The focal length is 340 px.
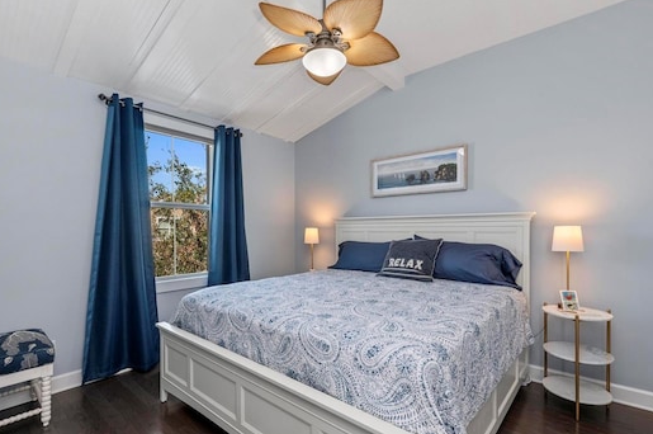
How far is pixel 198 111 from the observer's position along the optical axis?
3.54 m

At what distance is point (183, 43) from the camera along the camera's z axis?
2.65 m

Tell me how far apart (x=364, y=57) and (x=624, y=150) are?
6.53 ft

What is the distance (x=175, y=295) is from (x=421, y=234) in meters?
2.57

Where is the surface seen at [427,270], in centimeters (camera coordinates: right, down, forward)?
(83, 45, 283)

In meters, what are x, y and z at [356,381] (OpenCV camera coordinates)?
(0.12, 0.67, 1.37)

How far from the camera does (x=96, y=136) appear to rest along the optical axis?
9.17 ft

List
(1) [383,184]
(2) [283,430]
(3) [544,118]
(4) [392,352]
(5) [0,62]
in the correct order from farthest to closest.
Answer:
(1) [383,184]
(3) [544,118]
(5) [0,62]
(2) [283,430]
(4) [392,352]

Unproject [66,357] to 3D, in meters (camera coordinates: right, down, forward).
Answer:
(-2.06, 1.11, 2.57)

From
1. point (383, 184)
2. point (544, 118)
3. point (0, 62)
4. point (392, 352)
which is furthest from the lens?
point (383, 184)

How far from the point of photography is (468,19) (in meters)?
2.79

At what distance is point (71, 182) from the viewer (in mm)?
2642

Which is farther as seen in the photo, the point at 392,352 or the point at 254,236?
the point at 254,236

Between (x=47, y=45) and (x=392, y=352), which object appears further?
(x=47, y=45)

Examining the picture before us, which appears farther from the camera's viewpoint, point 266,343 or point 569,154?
point 569,154

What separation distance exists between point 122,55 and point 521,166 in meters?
3.37

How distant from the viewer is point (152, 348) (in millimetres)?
2957

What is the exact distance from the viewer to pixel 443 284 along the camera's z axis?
2628 mm

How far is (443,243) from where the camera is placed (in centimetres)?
306

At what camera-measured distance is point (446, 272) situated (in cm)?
285

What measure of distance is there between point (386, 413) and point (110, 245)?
2566mm

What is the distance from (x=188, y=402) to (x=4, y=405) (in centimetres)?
136

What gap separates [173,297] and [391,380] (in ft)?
9.06
